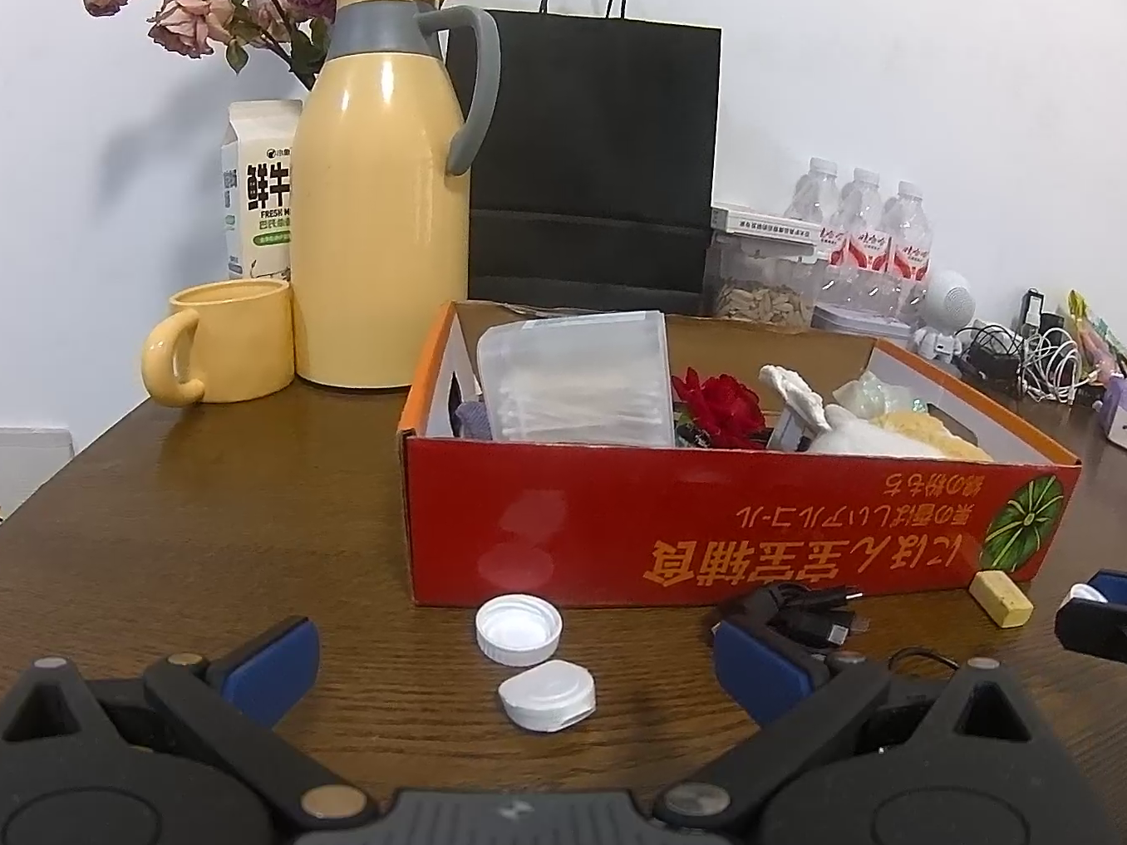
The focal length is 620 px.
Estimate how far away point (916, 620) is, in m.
0.23
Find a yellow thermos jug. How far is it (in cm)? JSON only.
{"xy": [385, 150], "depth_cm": 37.8}
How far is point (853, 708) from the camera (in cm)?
7.6
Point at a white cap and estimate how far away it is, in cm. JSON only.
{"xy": [519, 631], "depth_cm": 21.1}
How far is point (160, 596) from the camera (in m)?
0.23
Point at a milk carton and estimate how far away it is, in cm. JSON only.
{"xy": [255, 150], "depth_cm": 44.0}
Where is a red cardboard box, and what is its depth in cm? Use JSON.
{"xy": [578, 526], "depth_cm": 21.5}
